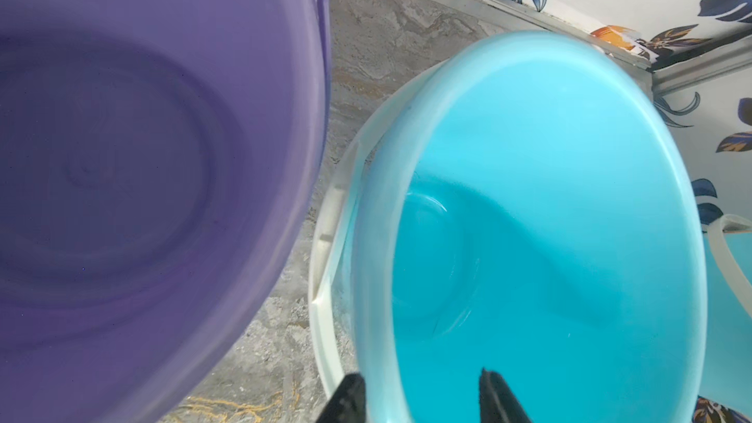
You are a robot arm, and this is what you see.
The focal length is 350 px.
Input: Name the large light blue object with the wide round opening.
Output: It is a plastic bucket.
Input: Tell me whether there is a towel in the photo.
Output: No, there is no towel in view.
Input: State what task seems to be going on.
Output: Handling or arranging plastic buckets
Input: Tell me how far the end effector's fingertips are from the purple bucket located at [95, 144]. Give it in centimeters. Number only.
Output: 25.7
